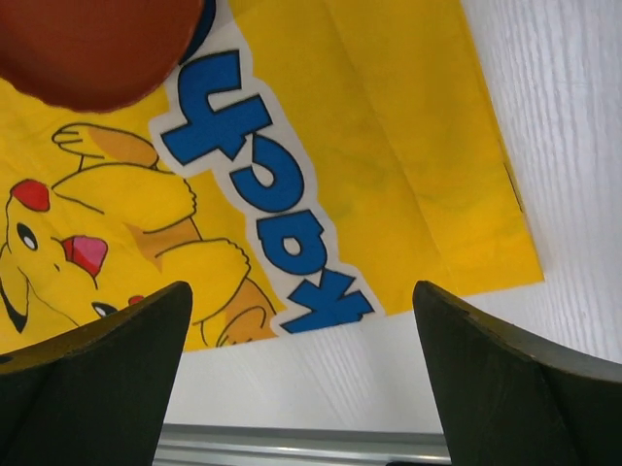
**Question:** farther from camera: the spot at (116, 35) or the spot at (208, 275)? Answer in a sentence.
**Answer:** The spot at (208, 275) is further.

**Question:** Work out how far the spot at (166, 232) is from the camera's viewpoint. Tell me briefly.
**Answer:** 25.7 centimeters, roughly.

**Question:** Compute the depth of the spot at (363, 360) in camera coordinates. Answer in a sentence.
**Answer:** The camera is 27.4 centimeters from the spot at (363, 360).

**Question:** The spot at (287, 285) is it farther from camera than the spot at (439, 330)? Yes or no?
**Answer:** yes

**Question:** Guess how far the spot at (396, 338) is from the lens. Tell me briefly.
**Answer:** Close to 25.4 centimeters.

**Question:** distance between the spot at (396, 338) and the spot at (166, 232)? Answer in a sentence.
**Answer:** I'd say 17.0 centimeters.

